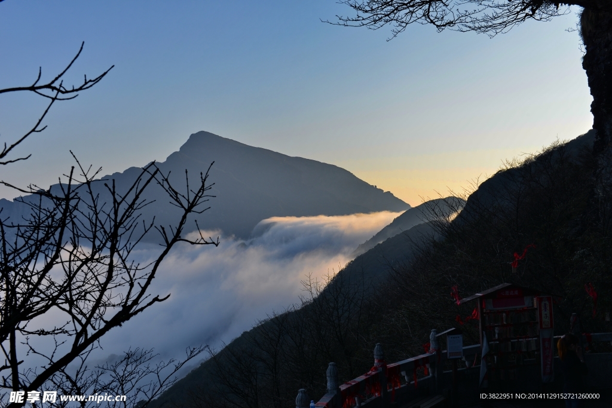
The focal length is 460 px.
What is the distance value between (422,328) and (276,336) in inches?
612

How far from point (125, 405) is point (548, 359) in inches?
379

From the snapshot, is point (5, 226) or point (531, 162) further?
point (531, 162)

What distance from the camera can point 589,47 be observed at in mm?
20641

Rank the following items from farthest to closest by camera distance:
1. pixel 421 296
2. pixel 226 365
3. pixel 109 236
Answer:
pixel 226 365 → pixel 421 296 → pixel 109 236

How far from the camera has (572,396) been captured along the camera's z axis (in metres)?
8.22

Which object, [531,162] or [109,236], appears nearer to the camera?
[109,236]

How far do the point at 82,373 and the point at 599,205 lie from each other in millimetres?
19296

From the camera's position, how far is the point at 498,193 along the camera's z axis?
43.7 meters

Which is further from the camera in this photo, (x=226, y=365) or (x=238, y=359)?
(x=226, y=365)

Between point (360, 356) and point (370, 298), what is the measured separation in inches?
693

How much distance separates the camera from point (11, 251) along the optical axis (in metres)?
4.19

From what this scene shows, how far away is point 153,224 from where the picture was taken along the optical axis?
462 centimetres

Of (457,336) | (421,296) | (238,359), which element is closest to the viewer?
(457,336)

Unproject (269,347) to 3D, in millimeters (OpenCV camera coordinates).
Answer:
(-2915, 11425, 36594)

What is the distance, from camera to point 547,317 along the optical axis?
10.3m

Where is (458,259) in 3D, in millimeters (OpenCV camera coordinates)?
(7846, 2867, 23797)

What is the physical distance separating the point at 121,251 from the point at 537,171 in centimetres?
3285

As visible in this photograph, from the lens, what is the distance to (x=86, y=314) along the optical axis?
14.2 feet

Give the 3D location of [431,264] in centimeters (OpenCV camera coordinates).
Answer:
(768, 372, 2817)

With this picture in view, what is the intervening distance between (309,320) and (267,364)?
5.42m

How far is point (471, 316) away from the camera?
11141mm

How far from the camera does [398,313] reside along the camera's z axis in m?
25.9
